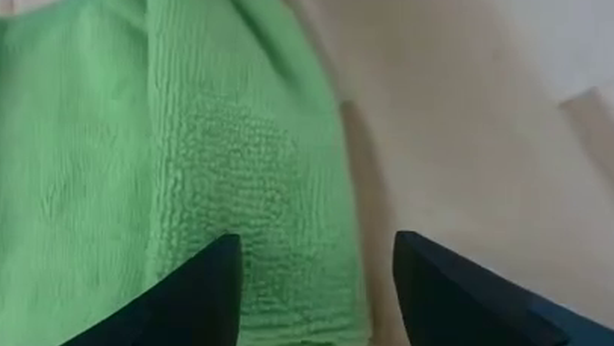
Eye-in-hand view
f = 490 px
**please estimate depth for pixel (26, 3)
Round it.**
22 cm

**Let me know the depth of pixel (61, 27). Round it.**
20 cm

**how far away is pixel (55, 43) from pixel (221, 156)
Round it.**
12 cm

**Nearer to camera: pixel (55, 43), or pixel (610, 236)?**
Pixel (610, 236)

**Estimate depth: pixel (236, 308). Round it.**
9 cm

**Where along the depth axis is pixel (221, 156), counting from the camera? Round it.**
12 cm

